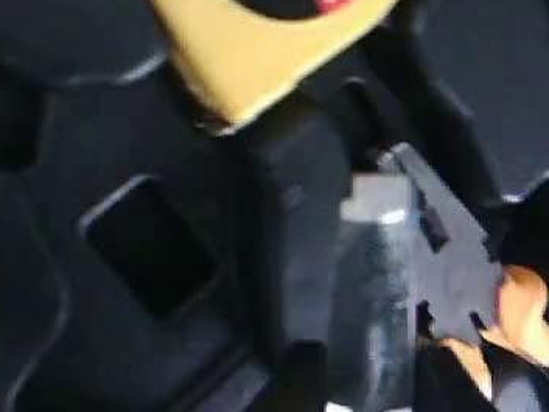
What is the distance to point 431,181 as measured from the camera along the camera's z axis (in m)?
0.176

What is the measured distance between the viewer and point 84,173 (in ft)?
0.465

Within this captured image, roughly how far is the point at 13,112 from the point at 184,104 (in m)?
0.029

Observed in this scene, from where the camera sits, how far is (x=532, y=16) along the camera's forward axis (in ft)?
0.542

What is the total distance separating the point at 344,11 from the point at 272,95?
0.067 ft

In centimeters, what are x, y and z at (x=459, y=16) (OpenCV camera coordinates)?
(3.8, -3.9, 15.5)

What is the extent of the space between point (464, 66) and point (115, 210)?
77mm

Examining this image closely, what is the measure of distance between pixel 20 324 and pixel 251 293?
0.044 metres

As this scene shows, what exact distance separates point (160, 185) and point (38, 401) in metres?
0.045

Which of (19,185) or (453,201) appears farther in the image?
(453,201)

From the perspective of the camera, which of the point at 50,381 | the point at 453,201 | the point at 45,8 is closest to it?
the point at 45,8

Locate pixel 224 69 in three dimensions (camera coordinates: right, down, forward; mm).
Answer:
(-8, -23, 133)

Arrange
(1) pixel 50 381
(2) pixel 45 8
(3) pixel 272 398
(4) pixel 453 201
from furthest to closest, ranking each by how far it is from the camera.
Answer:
1. (4) pixel 453 201
2. (1) pixel 50 381
3. (2) pixel 45 8
4. (3) pixel 272 398

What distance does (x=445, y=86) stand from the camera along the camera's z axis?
0.158 m

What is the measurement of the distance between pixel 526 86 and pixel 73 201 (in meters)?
0.100

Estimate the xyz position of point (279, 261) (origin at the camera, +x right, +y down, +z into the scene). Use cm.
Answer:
(0.1, 1.1, 15.2)

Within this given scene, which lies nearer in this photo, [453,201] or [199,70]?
[199,70]

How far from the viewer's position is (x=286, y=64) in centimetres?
13.8

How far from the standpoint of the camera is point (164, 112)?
5.71 inches

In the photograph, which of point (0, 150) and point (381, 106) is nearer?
point (0, 150)

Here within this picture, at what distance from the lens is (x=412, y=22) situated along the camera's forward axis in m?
0.151

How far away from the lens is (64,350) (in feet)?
0.482

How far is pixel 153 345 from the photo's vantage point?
0.156 meters
